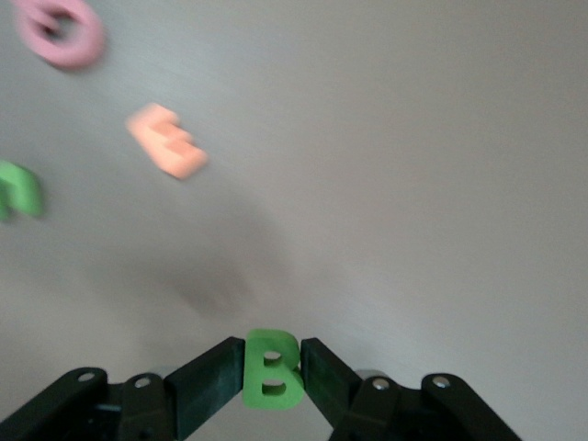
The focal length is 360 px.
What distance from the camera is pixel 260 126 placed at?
0.188m

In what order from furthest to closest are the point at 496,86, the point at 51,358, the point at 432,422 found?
the point at 496,86 → the point at 51,358 → the point at 432,422

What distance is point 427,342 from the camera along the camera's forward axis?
21.1 centimetres

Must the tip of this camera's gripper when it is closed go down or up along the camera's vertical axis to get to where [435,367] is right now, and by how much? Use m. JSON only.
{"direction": "down", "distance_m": 0.024}

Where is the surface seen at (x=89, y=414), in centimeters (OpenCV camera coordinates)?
(-5.6, 5.2, 9.6)

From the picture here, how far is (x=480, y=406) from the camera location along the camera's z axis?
0.313ft

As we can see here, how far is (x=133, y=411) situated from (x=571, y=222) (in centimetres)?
25.8

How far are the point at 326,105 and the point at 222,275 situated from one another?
107 mm

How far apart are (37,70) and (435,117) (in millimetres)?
207

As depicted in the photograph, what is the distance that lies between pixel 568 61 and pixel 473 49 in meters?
0.064

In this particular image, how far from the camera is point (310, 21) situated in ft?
0.620

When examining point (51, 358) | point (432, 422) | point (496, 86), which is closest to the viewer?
point (432, 422)

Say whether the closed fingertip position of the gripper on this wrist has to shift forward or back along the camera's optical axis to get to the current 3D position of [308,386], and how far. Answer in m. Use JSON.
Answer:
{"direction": "back", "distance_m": 0.029}

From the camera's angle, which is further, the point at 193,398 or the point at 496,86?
the point at 496,86

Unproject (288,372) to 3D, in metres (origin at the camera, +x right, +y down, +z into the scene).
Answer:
(-0.003, 0.058, 0.138)

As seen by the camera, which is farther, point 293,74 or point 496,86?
point 496,86

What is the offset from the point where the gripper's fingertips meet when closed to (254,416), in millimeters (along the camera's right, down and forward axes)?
(-13, 44, 31)

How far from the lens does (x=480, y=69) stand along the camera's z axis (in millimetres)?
207

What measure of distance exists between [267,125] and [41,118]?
0.358ft

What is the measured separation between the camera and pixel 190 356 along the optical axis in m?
0.188

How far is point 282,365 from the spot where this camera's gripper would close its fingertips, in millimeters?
27

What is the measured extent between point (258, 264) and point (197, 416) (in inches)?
4.16

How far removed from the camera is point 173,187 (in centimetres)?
18.2

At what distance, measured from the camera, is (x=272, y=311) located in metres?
0.195

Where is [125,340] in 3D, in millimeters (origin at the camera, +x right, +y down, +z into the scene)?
(-88, 60, 182)

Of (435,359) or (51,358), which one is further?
(435,359)

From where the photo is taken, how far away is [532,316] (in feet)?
0.732
